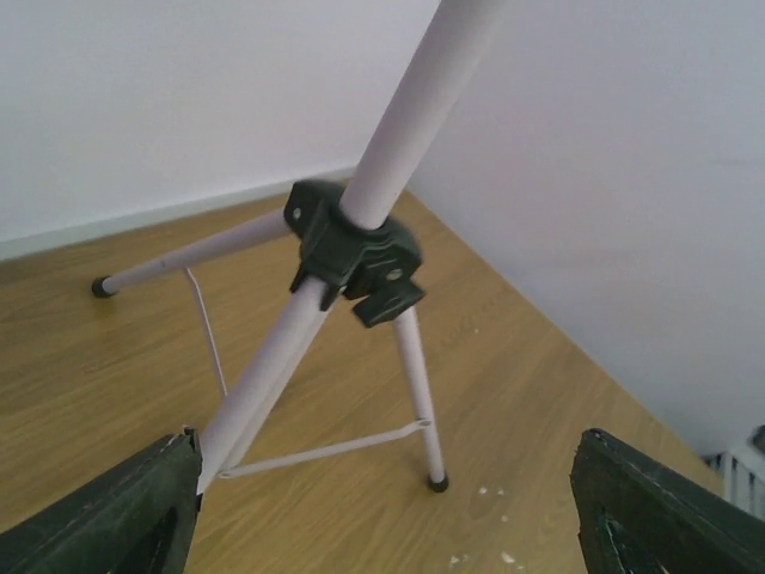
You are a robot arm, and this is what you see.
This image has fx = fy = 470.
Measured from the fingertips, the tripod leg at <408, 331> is 148 millimetres away.
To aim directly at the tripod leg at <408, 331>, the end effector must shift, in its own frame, down.
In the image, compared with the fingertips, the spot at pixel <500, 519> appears lower.
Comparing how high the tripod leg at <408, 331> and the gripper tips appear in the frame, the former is higher.
